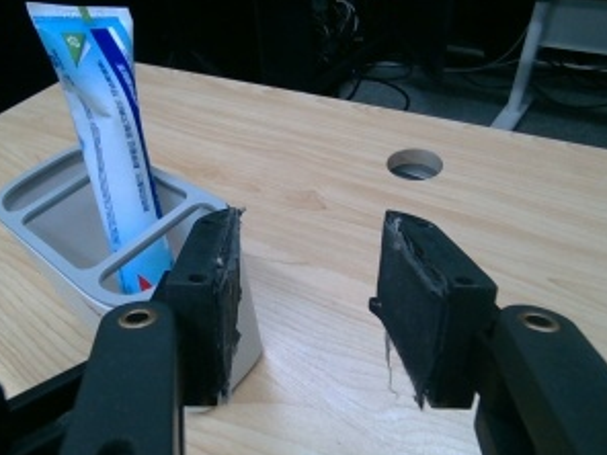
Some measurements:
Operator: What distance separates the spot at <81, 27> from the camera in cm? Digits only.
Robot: 21.0
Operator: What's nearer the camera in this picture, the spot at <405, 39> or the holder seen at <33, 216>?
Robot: holder seen at <33, 216>
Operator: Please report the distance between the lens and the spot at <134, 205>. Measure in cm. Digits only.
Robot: 23.3
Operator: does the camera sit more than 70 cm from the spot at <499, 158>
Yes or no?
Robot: No
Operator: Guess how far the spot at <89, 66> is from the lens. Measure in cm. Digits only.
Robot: 20.7
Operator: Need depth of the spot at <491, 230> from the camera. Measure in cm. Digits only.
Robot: 34.9
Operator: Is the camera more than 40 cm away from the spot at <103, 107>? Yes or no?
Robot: No
